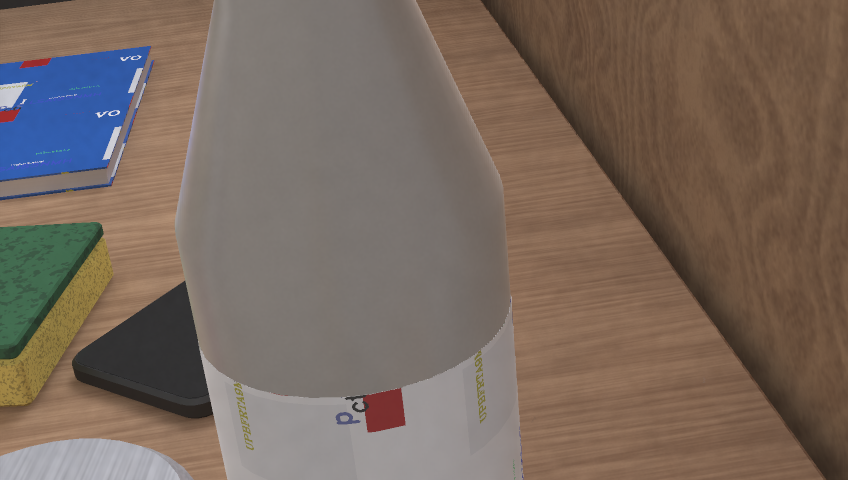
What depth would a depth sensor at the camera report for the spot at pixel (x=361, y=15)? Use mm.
181 mm
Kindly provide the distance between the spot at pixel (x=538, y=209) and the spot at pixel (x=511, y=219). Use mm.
15 mm
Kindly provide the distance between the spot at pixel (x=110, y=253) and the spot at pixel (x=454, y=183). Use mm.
355 mm
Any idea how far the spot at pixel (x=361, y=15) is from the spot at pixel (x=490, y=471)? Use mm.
89 mm
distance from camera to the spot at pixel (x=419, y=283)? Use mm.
188 mm
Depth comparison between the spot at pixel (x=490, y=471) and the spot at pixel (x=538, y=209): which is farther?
the spot at pixel (x=538, y=209)
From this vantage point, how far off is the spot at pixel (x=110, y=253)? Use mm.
515 mm
